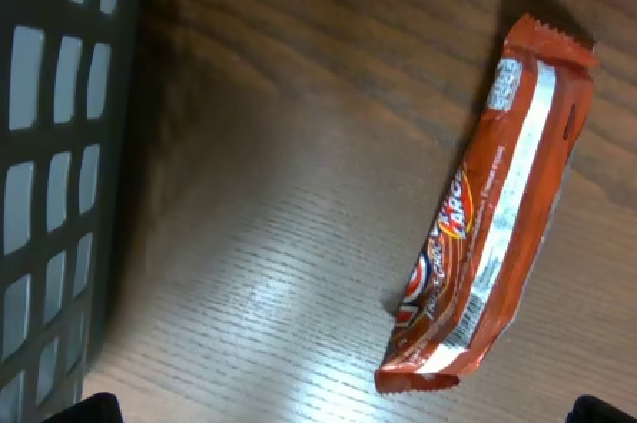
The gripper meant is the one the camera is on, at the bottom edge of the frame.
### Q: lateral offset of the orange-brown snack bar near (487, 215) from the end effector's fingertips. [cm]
Right by 6.2 cm.

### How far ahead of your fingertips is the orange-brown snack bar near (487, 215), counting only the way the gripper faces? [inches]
4.4 in.

